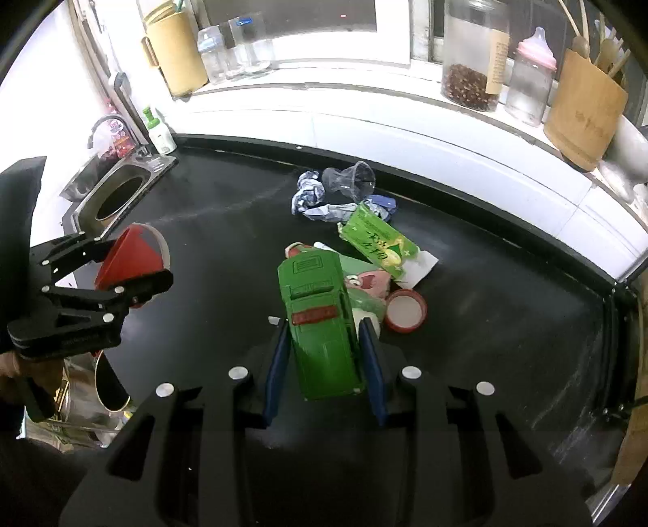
Which vertical edge of the picture, right or left, is nearest to the cup at (x=130, y=260)? left
To line the cup at (x=130, y=260) up vertically with the red lid at (x=405, y=310) in the picture, must the cup at (x=130, y=260) slide to the left? no
